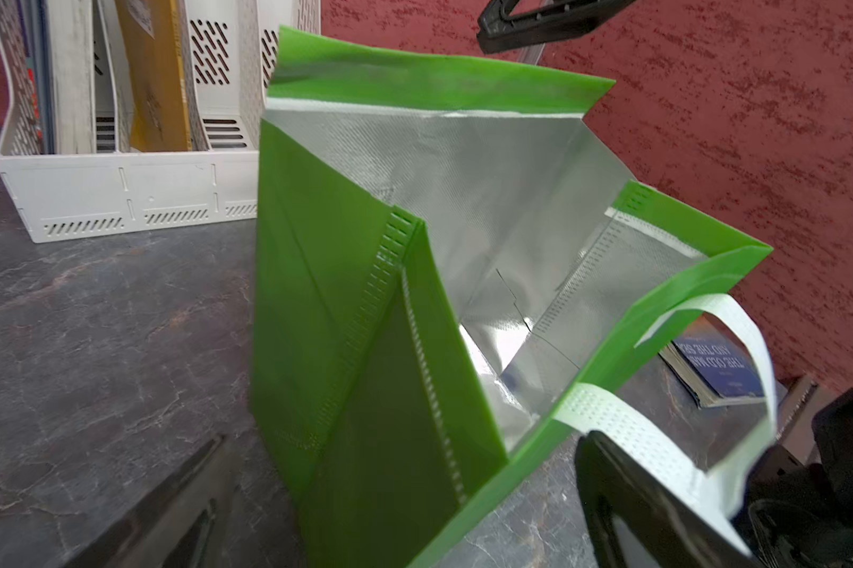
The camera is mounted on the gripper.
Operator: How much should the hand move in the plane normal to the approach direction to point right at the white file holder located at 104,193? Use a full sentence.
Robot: To center the white file holder located at 104,193 on the tool axis, the gripper moves 298 millimeters left and 27 millimeters down.
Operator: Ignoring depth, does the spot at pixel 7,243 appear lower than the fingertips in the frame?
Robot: No.
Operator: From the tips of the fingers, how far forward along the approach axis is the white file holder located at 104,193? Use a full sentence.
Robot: In the pointing direction, the distance still to close between the jaws and the white file holder located at 104,193 is 275 millimeters.
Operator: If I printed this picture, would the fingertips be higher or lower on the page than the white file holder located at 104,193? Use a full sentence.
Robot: The fingertips are lower in the picture.
